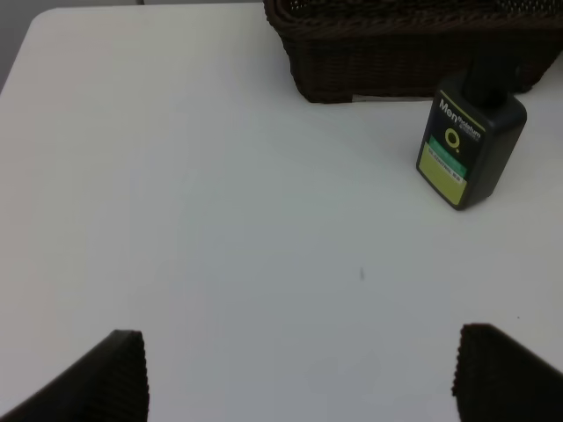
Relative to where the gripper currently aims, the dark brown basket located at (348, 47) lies 5 centimetres to the right and 3 centimetres up.
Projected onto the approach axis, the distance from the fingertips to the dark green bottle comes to 26 centimetres.
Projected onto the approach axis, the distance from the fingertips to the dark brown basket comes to 37 centimetres.
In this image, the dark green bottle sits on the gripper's right.
